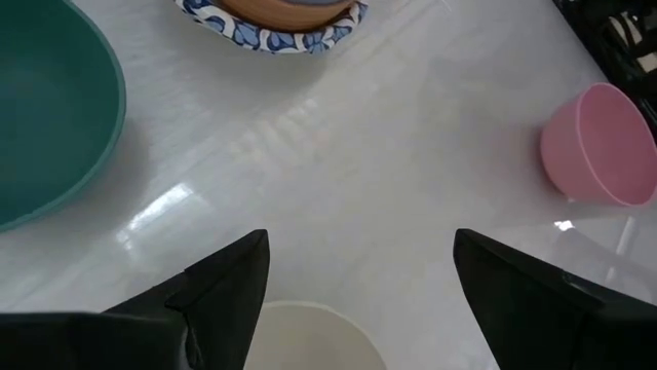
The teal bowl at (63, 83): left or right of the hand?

Going by the photo, left.

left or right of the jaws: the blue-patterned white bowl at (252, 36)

The answer is left.

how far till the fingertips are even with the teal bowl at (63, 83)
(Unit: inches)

The teal bowl at (63, 83): 5.5 inches.

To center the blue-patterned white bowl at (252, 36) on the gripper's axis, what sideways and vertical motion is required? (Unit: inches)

Move 2.8 inches to the left and 3.0 inches up.

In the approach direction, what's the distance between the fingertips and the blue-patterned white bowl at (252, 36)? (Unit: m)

I'd say 0.183 meters.

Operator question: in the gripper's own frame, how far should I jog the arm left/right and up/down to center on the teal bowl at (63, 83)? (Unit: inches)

The sideways and vertical offset from the gripper's axis to the teal bowl at (63, 83) is 7.7 inches to the left and 1.8 inches up.

